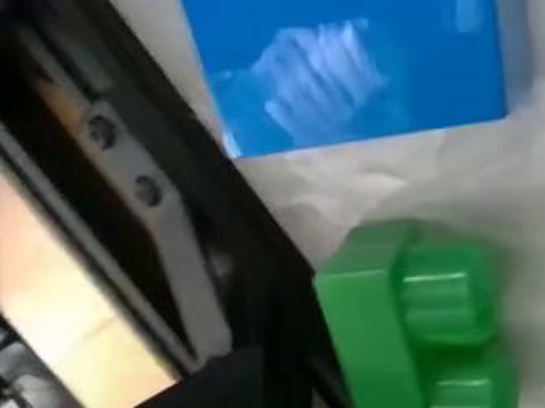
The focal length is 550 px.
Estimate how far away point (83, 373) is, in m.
0.246
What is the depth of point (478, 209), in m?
0.142
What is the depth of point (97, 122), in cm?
15.0
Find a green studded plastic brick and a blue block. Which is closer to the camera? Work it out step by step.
Green studded plastic brick: at (408, 281), depth ≈ 12.9 cm
Blue block: at (347, 51), depth ≈ 9.8 cm
Depths: 9.8 < 12.9
Closer: blue block
